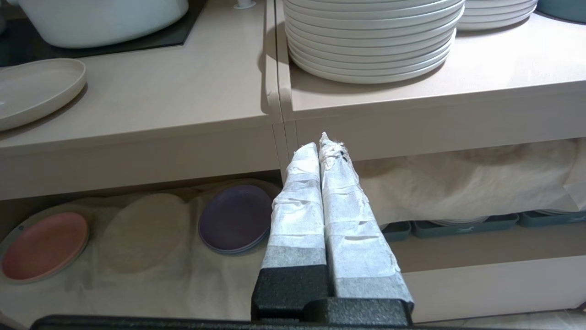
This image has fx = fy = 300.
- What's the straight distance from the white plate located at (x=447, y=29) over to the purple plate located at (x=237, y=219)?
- 597 mm
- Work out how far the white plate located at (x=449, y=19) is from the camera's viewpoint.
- 349 mm
